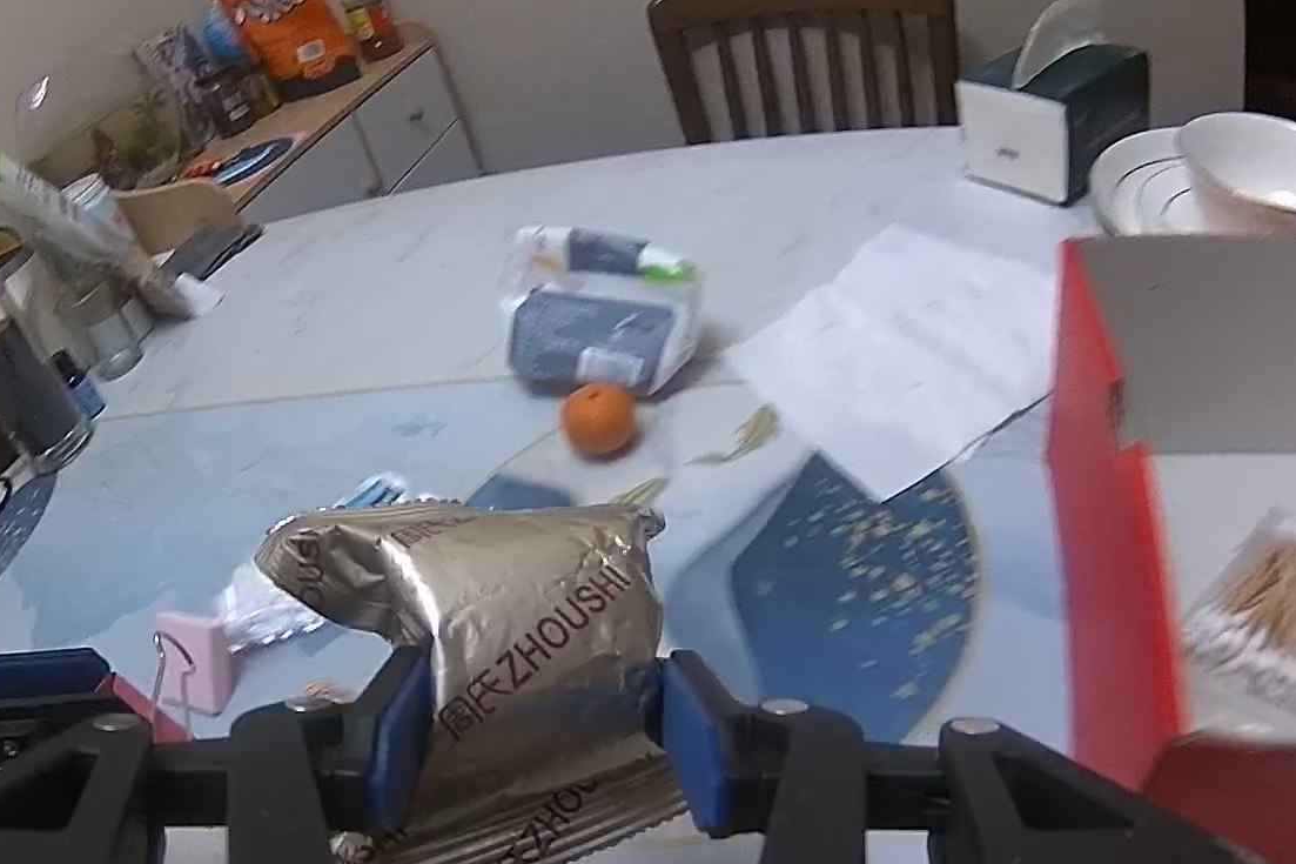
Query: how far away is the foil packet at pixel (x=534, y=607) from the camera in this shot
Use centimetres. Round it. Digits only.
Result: 15
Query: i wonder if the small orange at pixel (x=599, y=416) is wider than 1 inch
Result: yes
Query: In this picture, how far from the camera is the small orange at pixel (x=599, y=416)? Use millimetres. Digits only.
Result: 420
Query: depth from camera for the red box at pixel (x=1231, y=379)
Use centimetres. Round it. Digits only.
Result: 28
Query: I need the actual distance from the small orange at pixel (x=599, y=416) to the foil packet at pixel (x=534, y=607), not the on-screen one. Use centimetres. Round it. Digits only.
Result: 28
